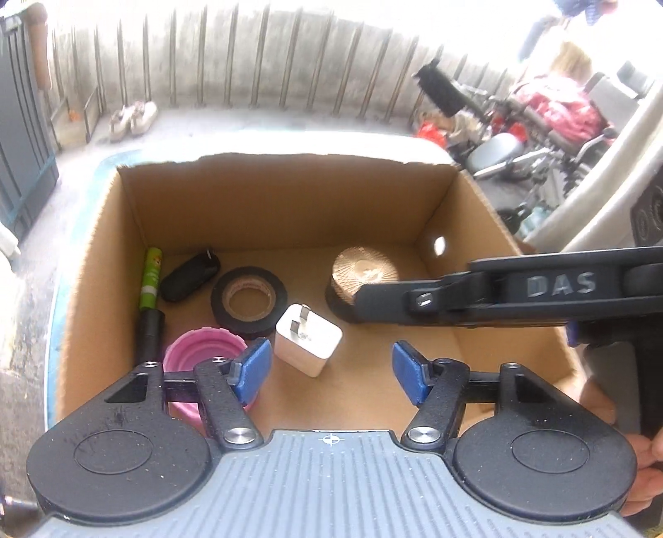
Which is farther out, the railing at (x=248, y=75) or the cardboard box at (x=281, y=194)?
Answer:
The railing.
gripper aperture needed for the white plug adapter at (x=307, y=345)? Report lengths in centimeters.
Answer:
4.3 cm.
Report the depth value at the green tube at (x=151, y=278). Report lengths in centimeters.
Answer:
23.8 cm.
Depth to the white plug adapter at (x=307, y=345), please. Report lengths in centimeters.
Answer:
19.9 cm.
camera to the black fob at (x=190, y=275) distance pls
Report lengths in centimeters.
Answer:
25.6 cm.
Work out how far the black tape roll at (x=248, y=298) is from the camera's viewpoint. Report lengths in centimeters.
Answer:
26.0 cm.
